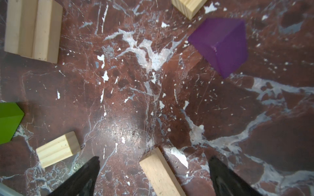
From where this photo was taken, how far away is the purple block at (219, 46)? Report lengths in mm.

Roughly 92 millimetres from the viewpoint.

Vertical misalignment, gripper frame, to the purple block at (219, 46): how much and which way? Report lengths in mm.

83 millimetres up in the tool frame.

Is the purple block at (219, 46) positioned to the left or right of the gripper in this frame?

I'm going with right.

